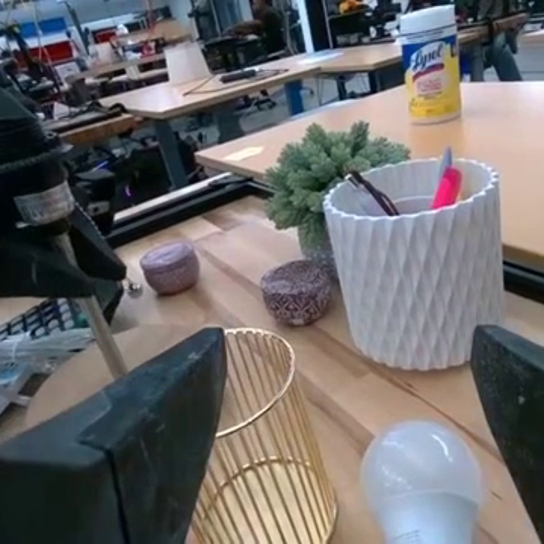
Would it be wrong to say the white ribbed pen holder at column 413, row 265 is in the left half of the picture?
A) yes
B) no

A)

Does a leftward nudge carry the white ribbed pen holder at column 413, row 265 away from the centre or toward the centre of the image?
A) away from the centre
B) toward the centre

B)

